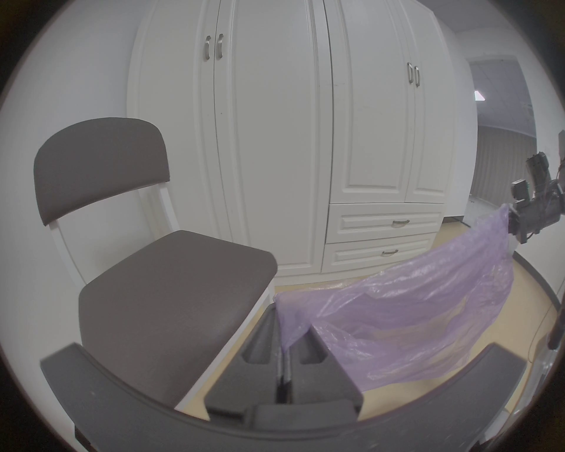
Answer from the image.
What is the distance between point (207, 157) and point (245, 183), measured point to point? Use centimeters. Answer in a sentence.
I get 16.7 centimeters.
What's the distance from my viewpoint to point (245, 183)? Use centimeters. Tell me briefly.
Maybe 52.7 centimeters.
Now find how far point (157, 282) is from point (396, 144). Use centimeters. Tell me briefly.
Close to 87.0 centimeters.
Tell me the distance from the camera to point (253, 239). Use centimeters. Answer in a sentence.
I'd estimate 63.2 centimeters.
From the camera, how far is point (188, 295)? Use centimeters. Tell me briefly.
Around 20.9 centimeters.
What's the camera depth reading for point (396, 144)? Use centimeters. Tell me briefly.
48.8 centimeters or so.
